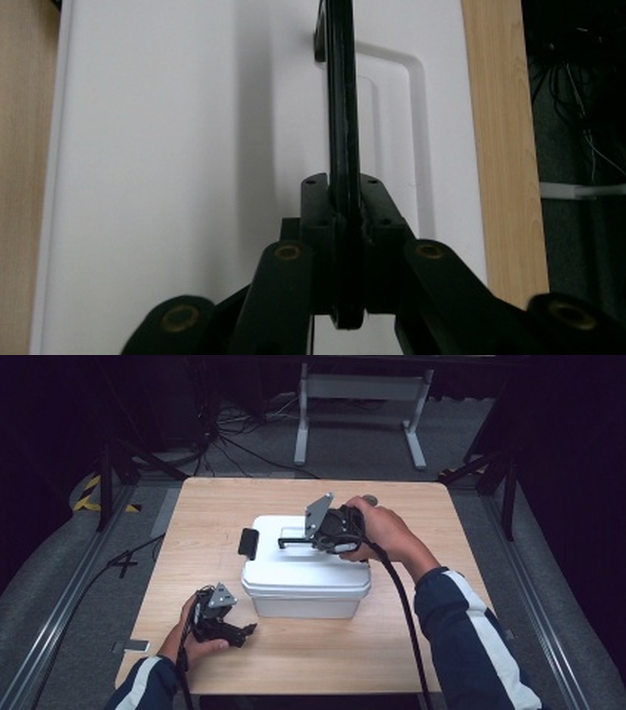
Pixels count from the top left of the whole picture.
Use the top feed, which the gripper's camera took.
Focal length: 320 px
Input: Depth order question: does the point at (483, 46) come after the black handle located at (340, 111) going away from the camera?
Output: yep
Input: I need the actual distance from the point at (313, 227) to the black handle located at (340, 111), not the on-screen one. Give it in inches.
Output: approx. 1.3 inches
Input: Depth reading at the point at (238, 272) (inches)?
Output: approx. 7.2 inches
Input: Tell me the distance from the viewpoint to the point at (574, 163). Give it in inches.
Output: approx. 55.2 inches
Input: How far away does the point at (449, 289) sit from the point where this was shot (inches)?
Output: approx. 2.4 inches
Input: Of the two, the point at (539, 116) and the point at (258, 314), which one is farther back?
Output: the point at (539, 116)
